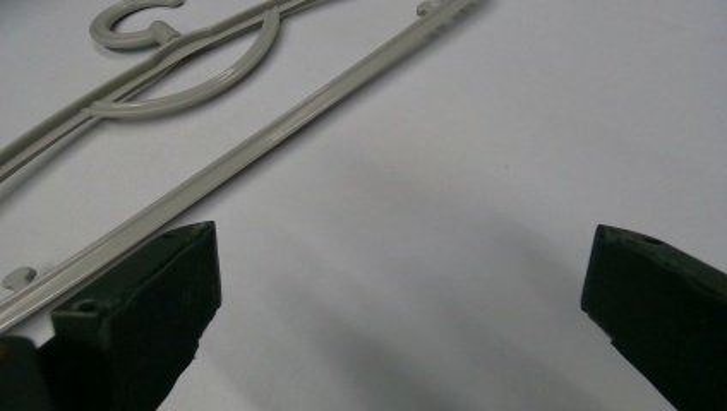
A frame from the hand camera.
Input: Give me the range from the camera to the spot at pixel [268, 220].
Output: approximately 157 mm
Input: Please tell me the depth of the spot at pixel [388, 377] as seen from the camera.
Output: approximately 121 mm
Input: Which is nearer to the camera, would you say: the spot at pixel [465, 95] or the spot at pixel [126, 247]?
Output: the spot at pixel [126, 247]
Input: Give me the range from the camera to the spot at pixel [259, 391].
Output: approximately 122 mm
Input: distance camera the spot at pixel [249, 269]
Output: approximately 145 mm
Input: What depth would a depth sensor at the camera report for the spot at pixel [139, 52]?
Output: approximately 229 mm
